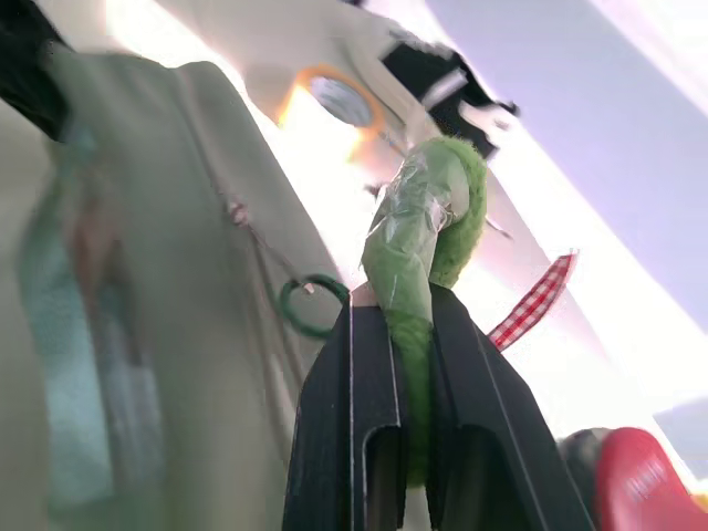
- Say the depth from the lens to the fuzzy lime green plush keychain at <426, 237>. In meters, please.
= 0.081
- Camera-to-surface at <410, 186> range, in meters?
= 0.088
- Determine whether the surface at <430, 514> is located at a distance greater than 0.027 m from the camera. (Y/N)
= Y.
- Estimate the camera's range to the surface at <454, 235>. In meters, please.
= 0.093
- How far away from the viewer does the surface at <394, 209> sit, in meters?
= 0.085
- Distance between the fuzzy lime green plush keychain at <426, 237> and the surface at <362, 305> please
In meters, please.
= 0.018
